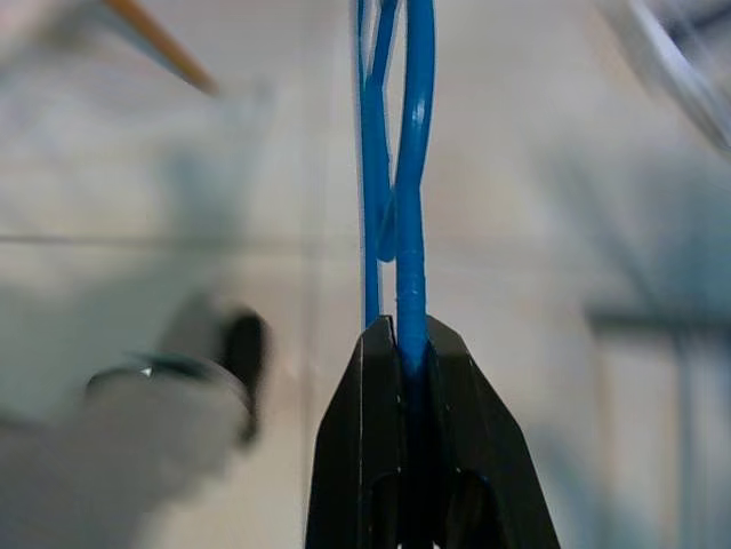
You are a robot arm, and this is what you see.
Query: Let me know the depth of pixel column 720, row 121. (in cm) A rough figure will do. Don't use digits.
Result: Sixty-two centimetres
Query: What is the depth value of pixel column 175, row 53? (in cm) A rough figure will do. Don't use digits.
Result: Fifty-eight centimetres
Query: What's the distance from my viewpoint to pixel column 315, row 259? (in cm) A rough figure will do. Don't use digits.
Result: Sixty centimetres
Query: What's the straight distance from pixel column 175, row 53 over to pixel column 315, row 259? (in cm) A rough figure will do. Don't use digits.
Result: Thirty-one centimetres
Query: Nearer to camera: pixel column 525, row 445, or pixel column 297, row 176?
Result: Pixel column 525, row 445
Query: If I'm looking through this camera, how far away is pixel column 675, row 396? (in cm) A rough figure will do. Don't use digits.
Result: Fifty-seven centimetres
Query: How much distance separates the camera from pixel column 368, row 390? (in cm) A rough figure will do. Don't use digits.
Result: Seven centimetres
